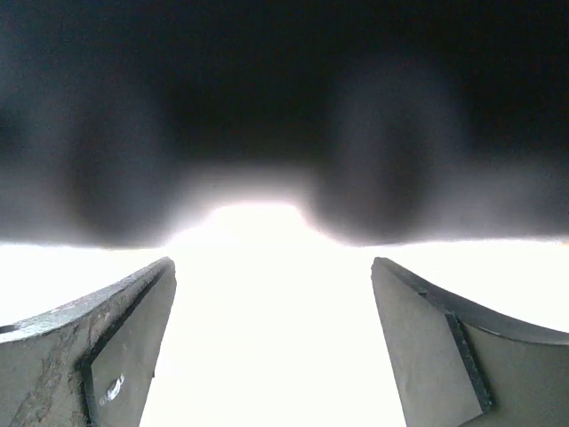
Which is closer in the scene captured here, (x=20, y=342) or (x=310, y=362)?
(x=20, y=342)

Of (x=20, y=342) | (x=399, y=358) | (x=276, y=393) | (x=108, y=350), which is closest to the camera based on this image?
(x=20, y=342)

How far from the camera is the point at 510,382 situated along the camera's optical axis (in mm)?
63

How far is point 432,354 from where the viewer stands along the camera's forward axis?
0.305ft

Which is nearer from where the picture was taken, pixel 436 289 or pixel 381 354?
pixel 436 289

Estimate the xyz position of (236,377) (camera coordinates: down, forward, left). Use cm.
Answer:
(13.9, 30.0, 4.1)

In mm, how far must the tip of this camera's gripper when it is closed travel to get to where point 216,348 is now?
186

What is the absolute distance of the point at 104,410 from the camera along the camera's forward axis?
0.286 feet

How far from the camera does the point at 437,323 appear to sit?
0.09m

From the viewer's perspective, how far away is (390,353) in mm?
126

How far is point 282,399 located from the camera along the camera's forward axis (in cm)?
30.1

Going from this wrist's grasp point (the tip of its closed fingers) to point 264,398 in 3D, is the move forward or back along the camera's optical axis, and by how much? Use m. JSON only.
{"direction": "forward", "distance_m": 0.152}

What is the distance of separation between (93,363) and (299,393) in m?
0.26

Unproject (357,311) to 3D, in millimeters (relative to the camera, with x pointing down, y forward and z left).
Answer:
(83, 304, -64)

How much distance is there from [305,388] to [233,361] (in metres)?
0.07

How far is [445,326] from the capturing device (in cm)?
8.6

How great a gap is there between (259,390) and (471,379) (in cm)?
26.2

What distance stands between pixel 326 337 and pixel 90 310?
9.71 inches

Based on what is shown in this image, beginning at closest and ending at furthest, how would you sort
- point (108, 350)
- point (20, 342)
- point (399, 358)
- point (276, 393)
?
point (20, 342) → point (108, 350) → point (399, 358) → point (276, 393)

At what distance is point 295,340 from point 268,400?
0.06m

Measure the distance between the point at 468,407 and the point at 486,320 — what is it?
0.02m

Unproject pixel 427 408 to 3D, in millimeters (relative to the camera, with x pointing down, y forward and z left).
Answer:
(54, 97, -40)

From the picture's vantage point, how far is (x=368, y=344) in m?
0.30

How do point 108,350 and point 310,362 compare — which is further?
point 310,362

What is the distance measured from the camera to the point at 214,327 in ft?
0.98

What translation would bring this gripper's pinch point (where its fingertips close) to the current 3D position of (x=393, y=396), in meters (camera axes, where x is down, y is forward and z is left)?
(0.137, 0.153, -0.099)

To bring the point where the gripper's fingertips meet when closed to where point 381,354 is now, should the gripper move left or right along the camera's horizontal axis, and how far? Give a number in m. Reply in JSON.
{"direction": "right", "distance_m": 0.089}
